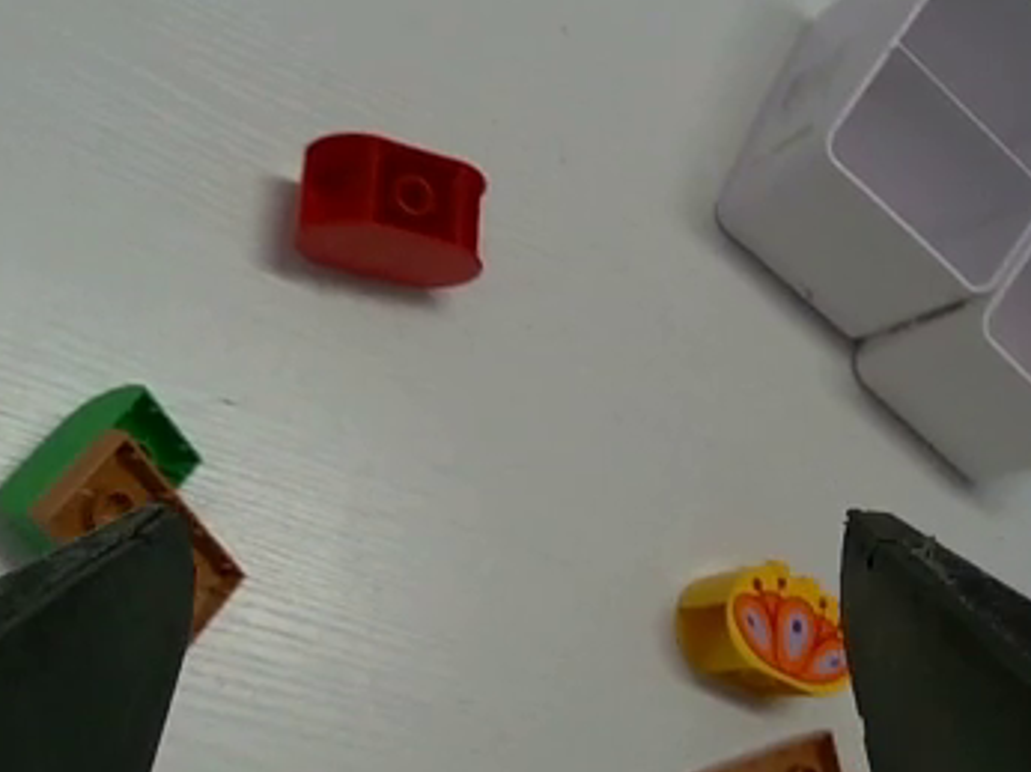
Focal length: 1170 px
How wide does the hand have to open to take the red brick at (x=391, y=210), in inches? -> Best guess: 2.3 inches.
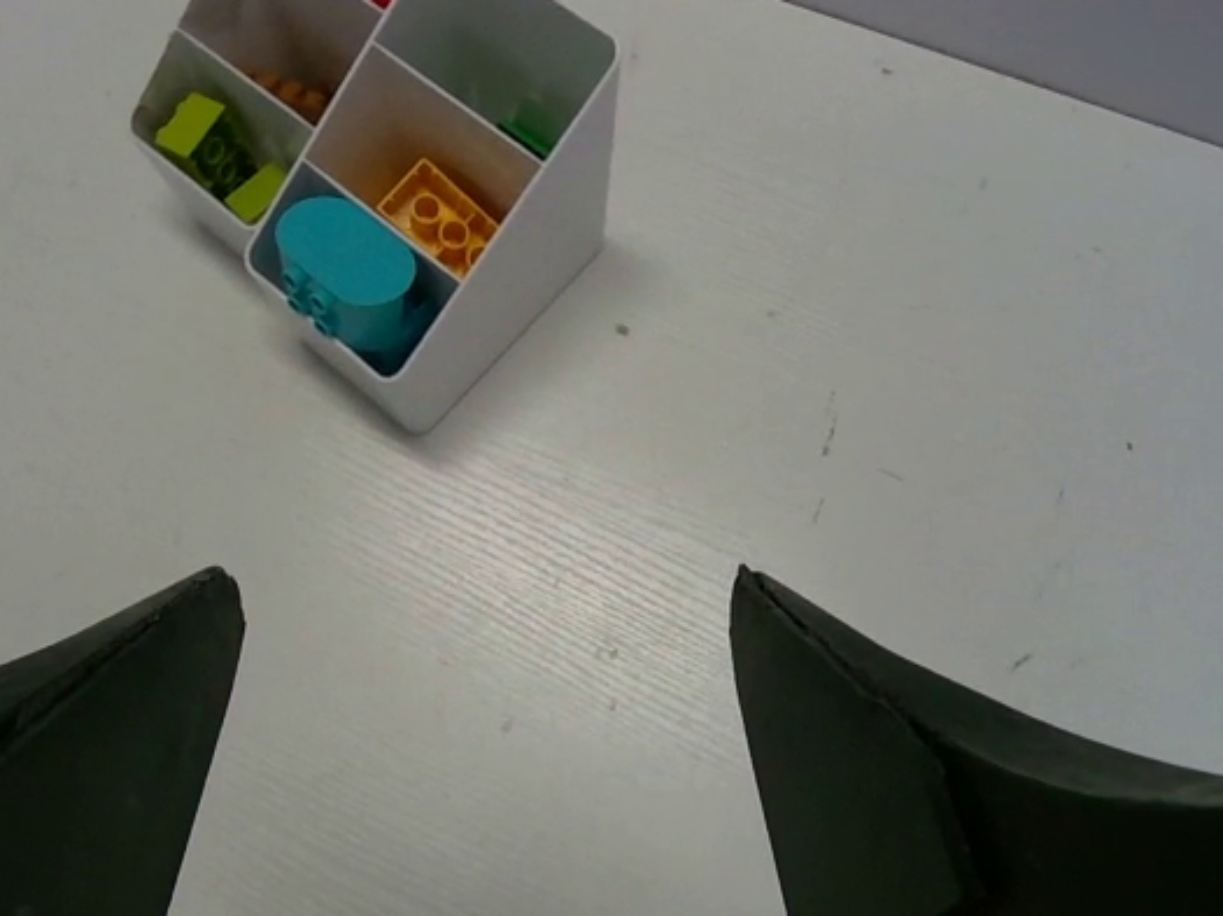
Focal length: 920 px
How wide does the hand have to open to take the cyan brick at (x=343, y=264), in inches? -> Best guess: 2.1 inches.
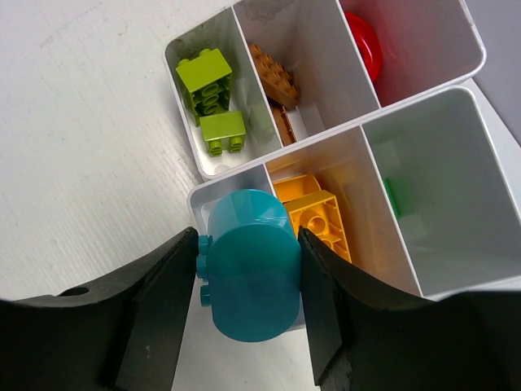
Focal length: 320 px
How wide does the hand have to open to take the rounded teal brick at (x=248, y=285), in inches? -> Best guess: 1.6 inches.
